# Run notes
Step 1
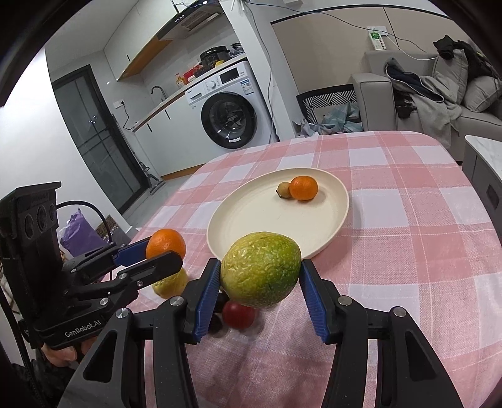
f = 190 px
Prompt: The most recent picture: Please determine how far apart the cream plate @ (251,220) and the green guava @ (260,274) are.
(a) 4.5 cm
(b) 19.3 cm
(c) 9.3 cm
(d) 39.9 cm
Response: b

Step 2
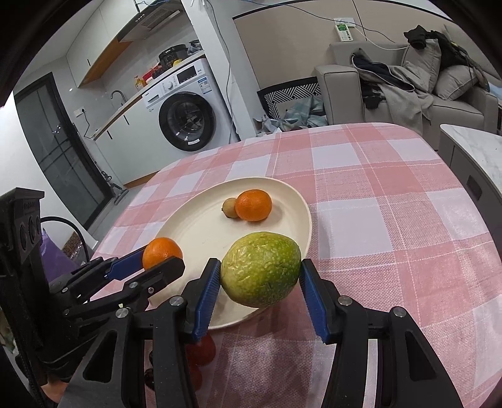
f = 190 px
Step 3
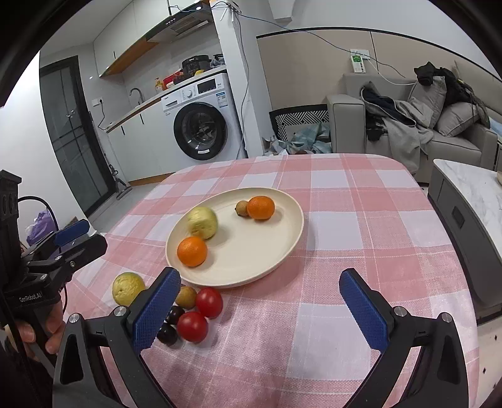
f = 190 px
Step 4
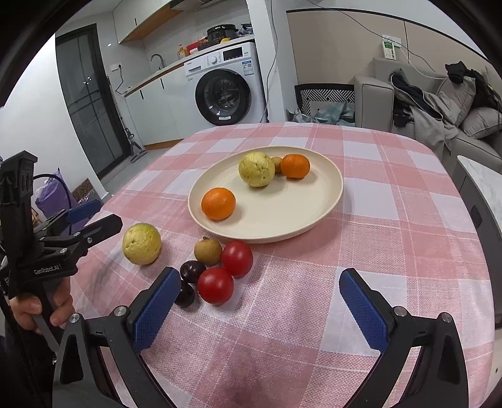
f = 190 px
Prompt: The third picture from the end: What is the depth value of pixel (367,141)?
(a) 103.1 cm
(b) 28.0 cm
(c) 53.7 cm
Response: b

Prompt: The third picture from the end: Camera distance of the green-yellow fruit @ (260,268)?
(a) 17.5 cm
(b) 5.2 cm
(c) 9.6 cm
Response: c

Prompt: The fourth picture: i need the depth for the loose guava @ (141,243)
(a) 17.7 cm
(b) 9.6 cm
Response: a

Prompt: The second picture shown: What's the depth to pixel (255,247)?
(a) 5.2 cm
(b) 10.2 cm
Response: b

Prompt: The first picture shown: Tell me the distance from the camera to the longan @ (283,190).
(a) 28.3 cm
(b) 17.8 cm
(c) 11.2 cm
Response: a

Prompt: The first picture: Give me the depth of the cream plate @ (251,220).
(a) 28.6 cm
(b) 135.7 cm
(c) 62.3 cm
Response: a

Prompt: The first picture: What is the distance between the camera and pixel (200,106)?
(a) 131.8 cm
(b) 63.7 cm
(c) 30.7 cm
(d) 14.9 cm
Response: a

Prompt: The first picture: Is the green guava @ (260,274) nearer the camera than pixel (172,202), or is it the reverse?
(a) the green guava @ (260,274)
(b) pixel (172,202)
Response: a

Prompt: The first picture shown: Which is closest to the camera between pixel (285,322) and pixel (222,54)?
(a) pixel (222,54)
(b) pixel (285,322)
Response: b

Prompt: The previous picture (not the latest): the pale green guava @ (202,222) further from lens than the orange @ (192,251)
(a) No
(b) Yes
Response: b

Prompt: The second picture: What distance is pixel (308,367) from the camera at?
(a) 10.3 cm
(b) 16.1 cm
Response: a

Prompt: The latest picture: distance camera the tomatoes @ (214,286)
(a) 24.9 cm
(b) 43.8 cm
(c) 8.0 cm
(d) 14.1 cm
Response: d

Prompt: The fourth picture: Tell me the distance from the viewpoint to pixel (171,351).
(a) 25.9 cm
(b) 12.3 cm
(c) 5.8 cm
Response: b

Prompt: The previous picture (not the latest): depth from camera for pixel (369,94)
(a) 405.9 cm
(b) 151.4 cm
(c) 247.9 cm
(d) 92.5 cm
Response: d

